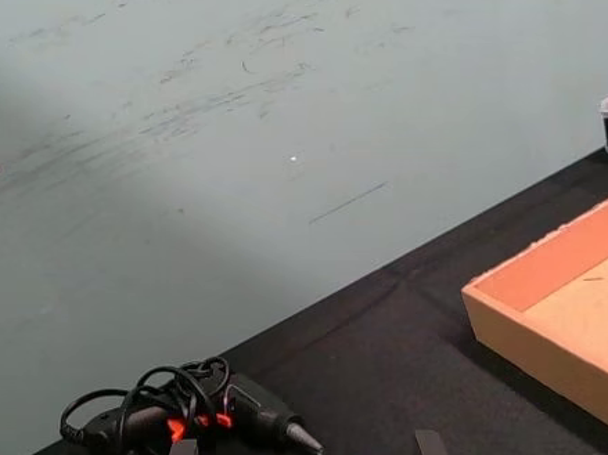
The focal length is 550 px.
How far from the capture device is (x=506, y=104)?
0.786 m

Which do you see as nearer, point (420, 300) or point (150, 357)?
point (420, 300)

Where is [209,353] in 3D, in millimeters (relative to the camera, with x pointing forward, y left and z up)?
(739, 129, -172)

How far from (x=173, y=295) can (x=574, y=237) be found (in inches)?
19.40

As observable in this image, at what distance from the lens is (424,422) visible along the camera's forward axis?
29.6 centimetres

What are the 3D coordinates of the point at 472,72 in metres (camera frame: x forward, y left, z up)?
(0.753, -0.229, 0.211)

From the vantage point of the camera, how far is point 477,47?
744 mm

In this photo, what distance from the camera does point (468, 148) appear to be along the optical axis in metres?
0.786

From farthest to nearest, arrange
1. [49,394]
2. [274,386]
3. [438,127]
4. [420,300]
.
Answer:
1. [438,127]
2. [49,394]
3. [420,300]
4. [274,386]

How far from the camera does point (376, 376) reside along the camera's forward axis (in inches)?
13.51

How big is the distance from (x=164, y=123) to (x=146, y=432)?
40.4 cm

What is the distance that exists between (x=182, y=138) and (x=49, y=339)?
298 mm

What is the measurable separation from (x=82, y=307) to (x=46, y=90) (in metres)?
0.261

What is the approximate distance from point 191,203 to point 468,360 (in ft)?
1.416

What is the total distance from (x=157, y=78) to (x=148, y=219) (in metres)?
0.167

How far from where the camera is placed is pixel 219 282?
0.714m

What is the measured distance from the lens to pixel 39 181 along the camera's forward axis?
0.607 meters

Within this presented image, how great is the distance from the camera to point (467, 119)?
772mm

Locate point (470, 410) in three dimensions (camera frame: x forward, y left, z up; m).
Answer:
(0.295, -0.089, -0.099)

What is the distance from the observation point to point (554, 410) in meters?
0.277

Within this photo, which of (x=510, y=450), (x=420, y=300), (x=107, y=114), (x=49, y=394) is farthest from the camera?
(x=49, y=394)

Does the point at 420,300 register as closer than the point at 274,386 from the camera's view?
No
